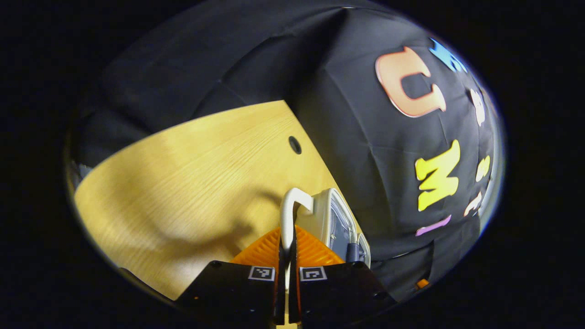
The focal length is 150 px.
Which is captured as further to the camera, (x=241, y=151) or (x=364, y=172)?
(x=364, y=172)

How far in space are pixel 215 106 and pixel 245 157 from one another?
1.297 ft

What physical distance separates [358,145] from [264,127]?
318 millimetres

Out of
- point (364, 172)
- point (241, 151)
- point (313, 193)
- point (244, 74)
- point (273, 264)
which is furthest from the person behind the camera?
point (364, 172)

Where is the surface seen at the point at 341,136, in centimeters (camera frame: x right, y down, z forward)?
(15.9, -10.7, 43.6)

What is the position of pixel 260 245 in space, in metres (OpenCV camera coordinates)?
(-0.025, 0.071, 0.097)

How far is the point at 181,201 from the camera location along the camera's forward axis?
99mm

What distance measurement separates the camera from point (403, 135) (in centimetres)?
37.1

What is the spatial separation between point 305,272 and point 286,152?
0.258m

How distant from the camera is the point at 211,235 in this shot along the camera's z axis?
108 mm

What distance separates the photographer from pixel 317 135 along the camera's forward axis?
0.455 metres

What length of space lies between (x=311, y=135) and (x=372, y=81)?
29.1cm

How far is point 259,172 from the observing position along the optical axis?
0.678 feet

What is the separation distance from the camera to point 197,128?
0.140 meters

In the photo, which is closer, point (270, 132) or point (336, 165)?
point (270, 132)

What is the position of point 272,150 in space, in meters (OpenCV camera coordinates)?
(-0.036, -0.033, 0.259)

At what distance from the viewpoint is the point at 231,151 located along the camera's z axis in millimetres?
177

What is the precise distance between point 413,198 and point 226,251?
721 mm

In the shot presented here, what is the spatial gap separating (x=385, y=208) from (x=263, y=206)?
605mm

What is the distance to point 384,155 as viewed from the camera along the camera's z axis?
1.398ft

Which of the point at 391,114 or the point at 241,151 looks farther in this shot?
the point at 391,114

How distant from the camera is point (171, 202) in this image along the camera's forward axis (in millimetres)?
90

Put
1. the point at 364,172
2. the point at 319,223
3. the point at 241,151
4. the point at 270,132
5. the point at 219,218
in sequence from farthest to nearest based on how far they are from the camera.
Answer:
the point at 364,172
the point at 270,132
the point at 241,151
the point at 319,223
the point at 219,218
